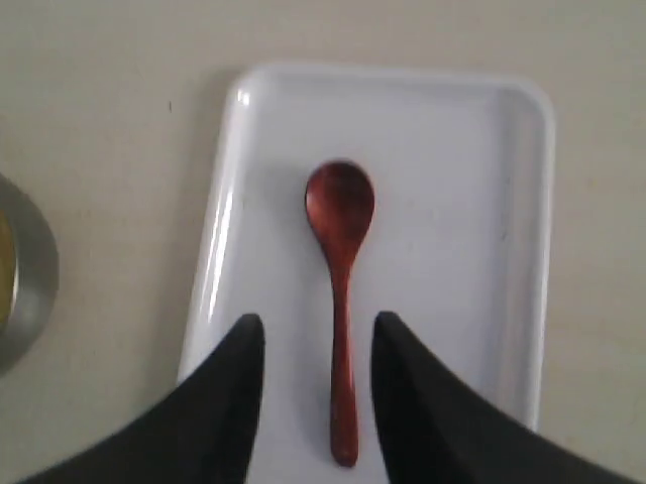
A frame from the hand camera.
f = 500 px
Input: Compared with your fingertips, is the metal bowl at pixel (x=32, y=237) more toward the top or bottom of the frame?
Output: The metal bowl at pixel (x=32, y=237) is nearer the top of the frame than the fingertips.
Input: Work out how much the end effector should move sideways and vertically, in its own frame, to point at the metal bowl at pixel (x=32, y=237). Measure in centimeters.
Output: To center the metal bowl at pixel (x=32, y=237) on the tool axis, the gripper moves 14.7 centimeters left and 2.6 centimeters down.
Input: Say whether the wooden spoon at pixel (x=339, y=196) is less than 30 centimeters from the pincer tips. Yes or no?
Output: yes
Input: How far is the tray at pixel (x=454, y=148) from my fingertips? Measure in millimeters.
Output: The fingertips are 212 millimeters from the tray at pixel (x=454, y=148).
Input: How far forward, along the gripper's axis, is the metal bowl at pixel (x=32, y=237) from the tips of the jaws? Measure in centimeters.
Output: Roughly 14.1 centimeters ahead of the tips.
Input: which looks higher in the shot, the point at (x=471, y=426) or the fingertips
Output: In the shot, the fingertips appear higher than the point at (x=471, y=426).
